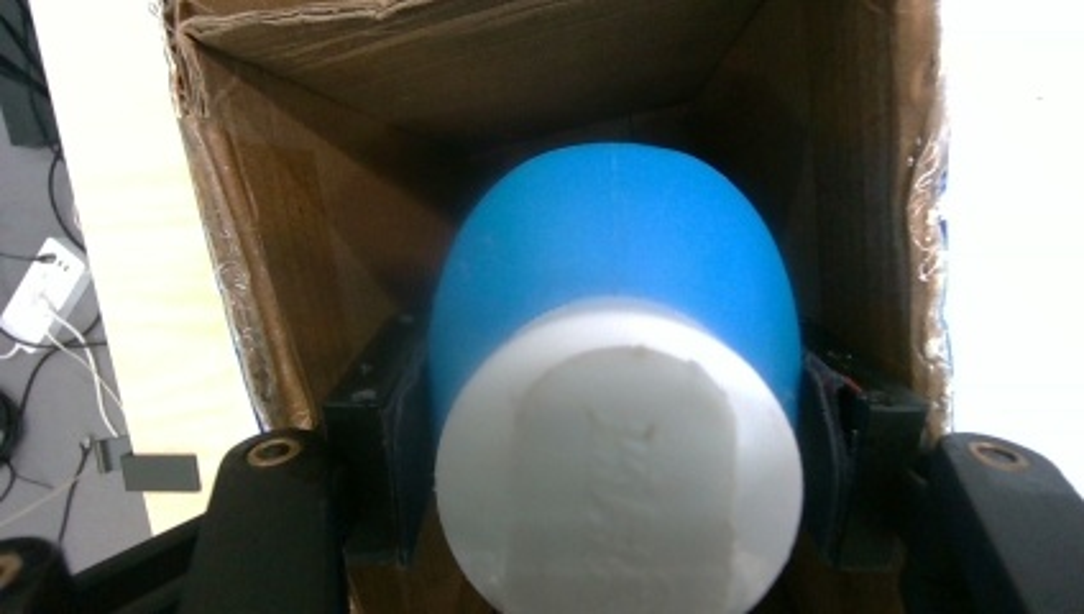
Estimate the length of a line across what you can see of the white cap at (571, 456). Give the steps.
Physical size ≈ 4.0 cm
Opposite edges: (438, 456), (798, 456)
Size in the image = 798 − 438 = 360 px
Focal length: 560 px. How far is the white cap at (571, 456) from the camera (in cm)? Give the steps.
Depth = focal length × physical size / size in the image = 560 × 4.0 / 360 = 6.2 cm
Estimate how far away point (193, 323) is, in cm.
28.0
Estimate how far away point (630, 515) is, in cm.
6.1
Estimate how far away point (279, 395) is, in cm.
7.6
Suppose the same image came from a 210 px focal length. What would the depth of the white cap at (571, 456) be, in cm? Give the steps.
Depth = focal length × physical size / size in the image = 210 × 4.0 / 360 = 2.3 cm
